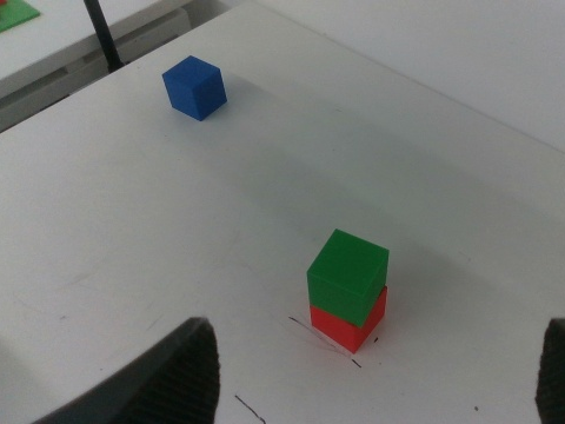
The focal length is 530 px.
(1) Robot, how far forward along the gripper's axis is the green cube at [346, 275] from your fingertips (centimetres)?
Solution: About 27.1 centimetres.
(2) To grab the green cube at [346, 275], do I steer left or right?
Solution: I'd say left.
